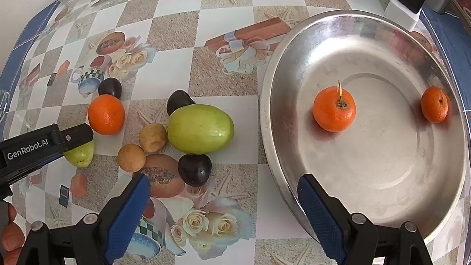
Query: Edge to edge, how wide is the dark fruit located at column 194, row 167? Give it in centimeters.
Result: Maybe 2.6 centimeters.
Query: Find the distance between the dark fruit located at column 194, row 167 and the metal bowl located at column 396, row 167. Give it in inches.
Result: ~7.2 inches
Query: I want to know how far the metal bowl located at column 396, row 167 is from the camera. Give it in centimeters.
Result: Estimated at 13.7 centimeters.
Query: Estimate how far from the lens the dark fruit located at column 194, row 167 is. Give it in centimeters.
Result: That's 15.4 centimeters.
